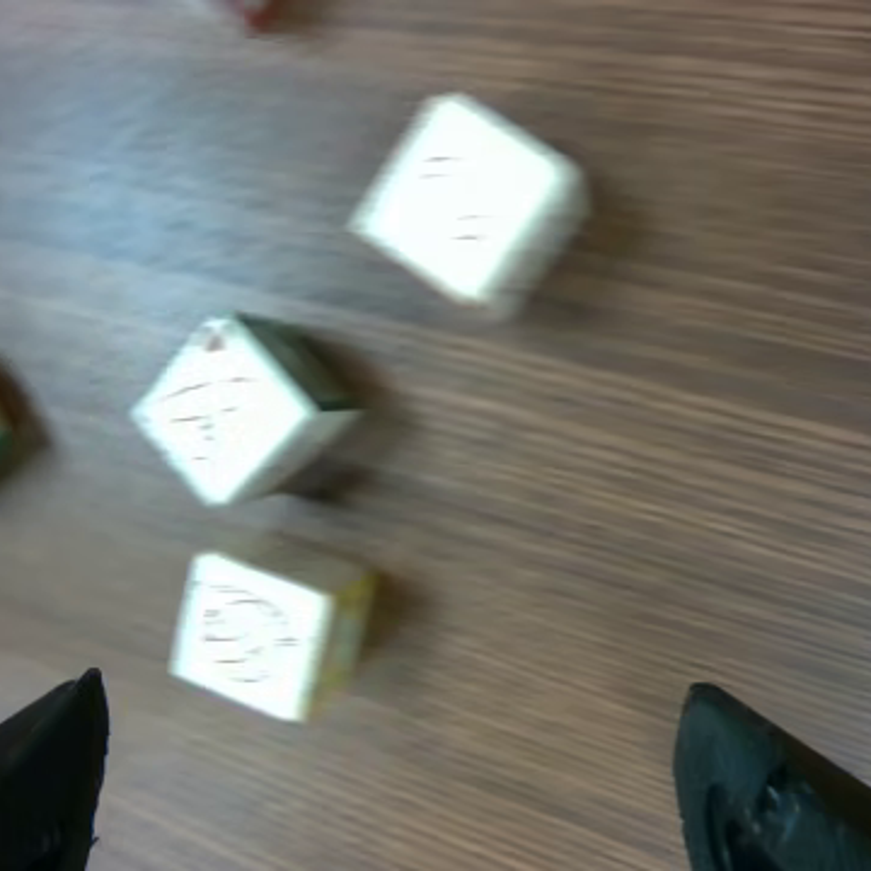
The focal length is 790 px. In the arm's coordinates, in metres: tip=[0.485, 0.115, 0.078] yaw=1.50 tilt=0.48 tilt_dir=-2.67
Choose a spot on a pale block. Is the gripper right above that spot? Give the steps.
Pale block: pixel (473, 209)
Where the gripper would land: (491, 577)
Gap right in the picture ≈ 0.000 m
Gap up in the picture ≈ 0.075 m
Picture right, in the arm's axes = (cos(yaw), sin(yaw)) = (cos(1.50), sin(1.50)) = (0.071, 0.997)
Picture up, in the arm's axes = (-sin(yaw), cos(yaw)) = (-0.997, 0.071)
Move = gap right × picture right + gap up × picture up = 0.000 × (0.071, 0.997) + 0.075 × (-0.997, 0.071) = (-0.075, 0.005) m
New position = tip + move = (0.485, 0.115) + (-0.075, 0.005) = (0.410, 0.120) m
Length of the move = √((-0.075)² + 0.005²) = 0.075 m
Lined up (within 0.02 m)? 0.075 ≥ 0.02, so no
